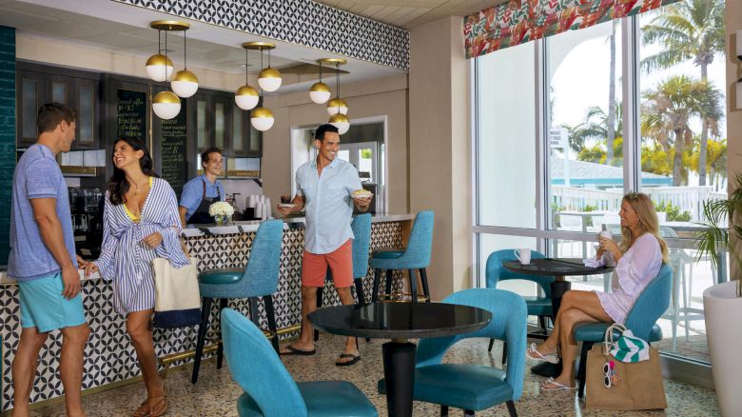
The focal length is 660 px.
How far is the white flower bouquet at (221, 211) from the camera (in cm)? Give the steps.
Edges: (208, 212), (234, 212)
True span ≈ 19.3 cm
Apparent span = 234 − 208 = 26 px
Depth = focal length × true span ÷ apparent span = 660 × 19.3 ÷ 26 = 489.9 cm
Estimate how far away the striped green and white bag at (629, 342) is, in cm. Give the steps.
Edges: (606, 329), (649, 359)
True span ≈ 29.1 cm
Apparent span = √((649 − 606)² + (359 − 329)²) = 52 px
Depth = focal length × true span ÷ apparent span = 660 × 29.1 ÷ 52 = 369.3 cm
